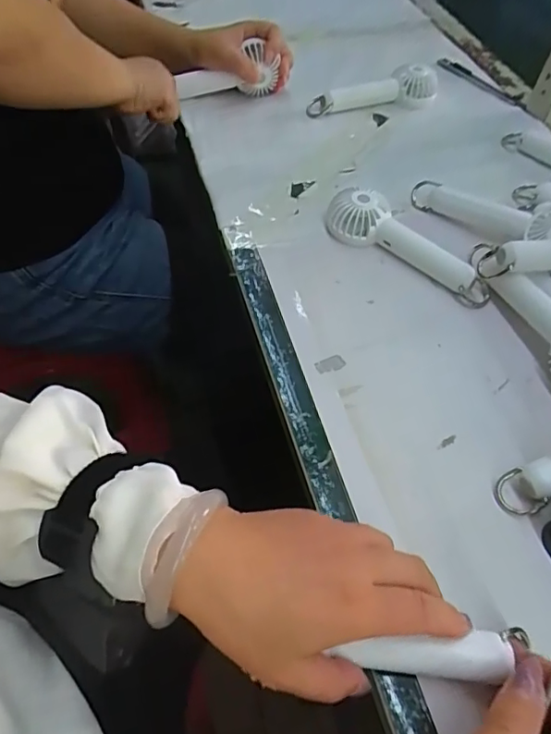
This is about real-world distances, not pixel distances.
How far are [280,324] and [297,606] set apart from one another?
239 millimetres

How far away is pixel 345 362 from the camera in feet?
1.34

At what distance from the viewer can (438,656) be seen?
274 mm

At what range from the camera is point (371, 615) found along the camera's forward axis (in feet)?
0.81

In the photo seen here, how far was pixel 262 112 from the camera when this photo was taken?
2.014 feet

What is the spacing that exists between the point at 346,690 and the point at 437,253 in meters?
0.34

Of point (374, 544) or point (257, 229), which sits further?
point (257, 229)

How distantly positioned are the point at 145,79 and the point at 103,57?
0.10 metres

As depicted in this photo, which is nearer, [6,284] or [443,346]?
[443,346]

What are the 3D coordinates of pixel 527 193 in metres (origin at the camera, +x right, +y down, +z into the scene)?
(0.258, -0.177, 0.532)

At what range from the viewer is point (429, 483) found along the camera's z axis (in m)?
0.36

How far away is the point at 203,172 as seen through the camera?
0.55 metres

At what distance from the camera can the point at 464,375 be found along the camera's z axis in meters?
0.41

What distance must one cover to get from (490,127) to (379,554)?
54.2 centimetres

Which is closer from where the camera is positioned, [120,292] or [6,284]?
[6,284]

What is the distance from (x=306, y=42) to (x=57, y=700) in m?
0.79

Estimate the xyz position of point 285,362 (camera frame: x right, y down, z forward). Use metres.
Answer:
(0.008, -0.003, 0.406)

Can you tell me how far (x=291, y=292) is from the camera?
44.5 cm

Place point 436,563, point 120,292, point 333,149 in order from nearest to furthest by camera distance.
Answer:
1. point 436,563
2. point 333,149
3. point 120,292

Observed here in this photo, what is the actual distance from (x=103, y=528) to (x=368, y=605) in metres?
0.13

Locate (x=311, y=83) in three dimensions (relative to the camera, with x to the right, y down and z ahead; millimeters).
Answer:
(46, -364, 669)

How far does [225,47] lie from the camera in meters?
0.60

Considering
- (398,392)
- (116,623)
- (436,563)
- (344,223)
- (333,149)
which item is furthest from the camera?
(333,149)
